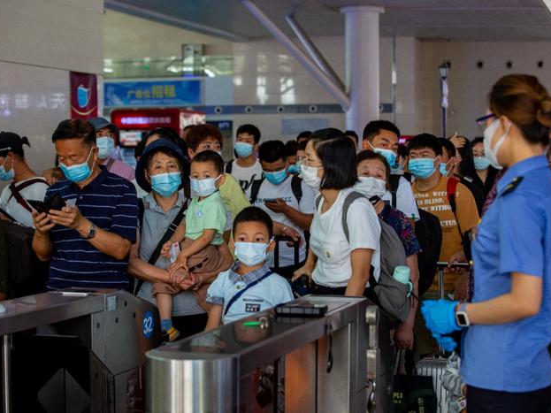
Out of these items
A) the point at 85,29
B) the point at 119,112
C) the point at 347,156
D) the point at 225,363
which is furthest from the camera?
the point at 119,112

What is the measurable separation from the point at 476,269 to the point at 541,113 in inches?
21.7

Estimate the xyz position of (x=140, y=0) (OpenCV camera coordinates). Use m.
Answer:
(-2.46, -3.74, 17.30)

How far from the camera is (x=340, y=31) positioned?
72.3 ft

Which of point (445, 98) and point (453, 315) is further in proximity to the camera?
point (445, 98)

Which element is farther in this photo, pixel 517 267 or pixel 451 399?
pixel 451 399

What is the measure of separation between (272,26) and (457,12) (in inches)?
166

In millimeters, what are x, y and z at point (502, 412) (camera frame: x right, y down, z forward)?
(737, 669, 3074)

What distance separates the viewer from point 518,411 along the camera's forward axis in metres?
3.06

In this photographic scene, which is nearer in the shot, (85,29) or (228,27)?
(85,29)

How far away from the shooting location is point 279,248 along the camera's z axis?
23.9 ft

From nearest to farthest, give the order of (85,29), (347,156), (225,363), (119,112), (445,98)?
(225,363), (347,156), (85,29), (119,112), (445,98)

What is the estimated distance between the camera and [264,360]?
3091mm

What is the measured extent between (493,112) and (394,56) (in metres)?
20.3

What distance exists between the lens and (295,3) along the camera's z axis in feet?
58.6

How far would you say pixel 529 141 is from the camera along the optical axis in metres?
3.01

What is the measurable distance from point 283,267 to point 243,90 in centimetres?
1687

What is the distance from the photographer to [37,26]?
30.4 ft

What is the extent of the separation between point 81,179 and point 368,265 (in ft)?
5.29

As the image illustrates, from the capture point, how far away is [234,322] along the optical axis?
339 cm

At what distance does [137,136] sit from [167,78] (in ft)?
27.0

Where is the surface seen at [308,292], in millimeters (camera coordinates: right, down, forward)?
(165, 433, 4799)

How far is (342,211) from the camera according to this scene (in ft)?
14.5
